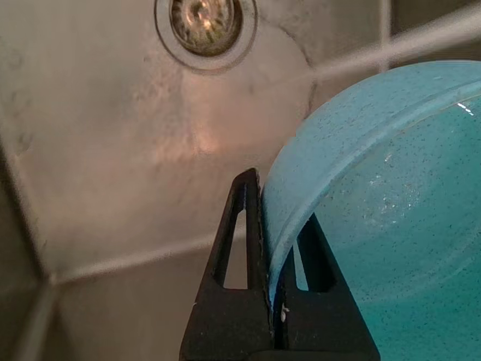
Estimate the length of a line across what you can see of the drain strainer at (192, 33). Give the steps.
Actual span ≈ 11.2 cm
Edges: (158, 33), (254, 33)
Apparent span = 254 − 158 = 96 px
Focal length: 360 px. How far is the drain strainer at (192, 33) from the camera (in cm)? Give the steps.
Depth = focal length × actual span / apparent span = 360 × 11.2 / 96 = 42.0 cm
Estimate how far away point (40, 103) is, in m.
0.38
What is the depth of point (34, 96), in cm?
37.7
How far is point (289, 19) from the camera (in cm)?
42.9
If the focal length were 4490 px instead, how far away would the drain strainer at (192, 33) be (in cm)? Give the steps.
Depth = focal length × actual span / apparent span = 4490 × 11.2 / 96 = 523.8 cm
